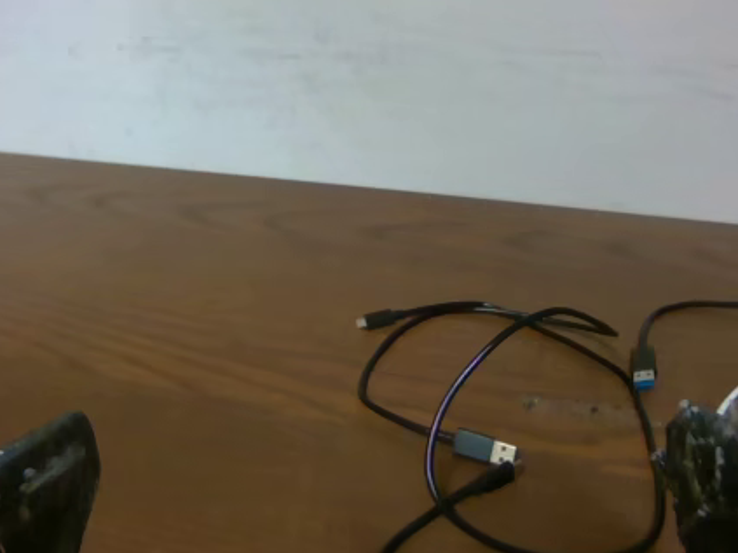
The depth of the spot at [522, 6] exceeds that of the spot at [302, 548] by 0.235 m.
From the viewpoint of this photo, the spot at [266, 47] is 0.584 m away.
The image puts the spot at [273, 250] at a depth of 0.512 m.
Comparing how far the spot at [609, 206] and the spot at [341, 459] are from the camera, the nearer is the spot at [341, 459].
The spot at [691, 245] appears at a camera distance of 0.519 m.
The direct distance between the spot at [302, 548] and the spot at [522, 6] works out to 0.472 m.
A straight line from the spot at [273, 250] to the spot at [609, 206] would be 0.342 m long.
